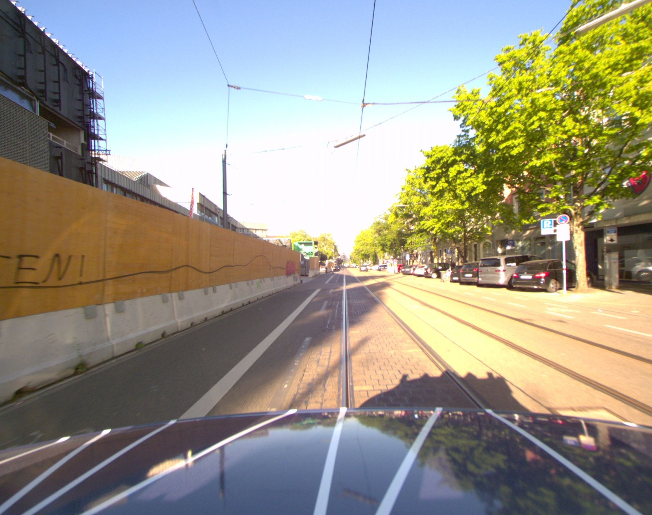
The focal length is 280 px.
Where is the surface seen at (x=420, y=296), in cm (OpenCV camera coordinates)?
(492, 202, 1427)

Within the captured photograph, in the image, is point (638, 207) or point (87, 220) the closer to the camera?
point (87, 220)

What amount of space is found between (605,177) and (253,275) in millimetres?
17423

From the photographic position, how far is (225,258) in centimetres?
1054

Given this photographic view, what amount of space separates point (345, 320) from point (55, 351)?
6297mm

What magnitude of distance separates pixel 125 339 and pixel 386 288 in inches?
629

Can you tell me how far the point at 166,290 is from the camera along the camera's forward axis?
713cm

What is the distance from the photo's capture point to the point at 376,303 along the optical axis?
1225cm

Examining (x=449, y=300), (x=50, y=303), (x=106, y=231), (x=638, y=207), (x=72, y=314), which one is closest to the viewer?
(x=50, y=303)

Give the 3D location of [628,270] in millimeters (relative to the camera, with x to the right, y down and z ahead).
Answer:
(16222, 708, 14095)

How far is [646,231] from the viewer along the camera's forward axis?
42.9 ft

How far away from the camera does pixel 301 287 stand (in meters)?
22.3

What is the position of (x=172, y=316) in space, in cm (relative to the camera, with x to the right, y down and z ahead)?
(-378, 149, 725)

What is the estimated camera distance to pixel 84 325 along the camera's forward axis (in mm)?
4881

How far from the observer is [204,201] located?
58219 mm

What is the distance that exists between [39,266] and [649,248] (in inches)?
983

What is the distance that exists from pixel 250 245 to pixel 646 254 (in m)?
19.5

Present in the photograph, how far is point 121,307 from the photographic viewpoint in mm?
5729

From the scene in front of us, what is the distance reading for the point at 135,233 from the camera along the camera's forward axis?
6076mm

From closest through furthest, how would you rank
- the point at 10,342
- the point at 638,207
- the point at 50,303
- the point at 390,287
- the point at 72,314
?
the point at 10,342, the point at 50,303, the point at 72,314, the point at 638,207, the point at 390,287

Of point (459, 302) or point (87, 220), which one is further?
point (459, 302)

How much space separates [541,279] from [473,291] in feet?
15.1

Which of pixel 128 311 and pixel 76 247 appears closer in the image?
pixel 76 247
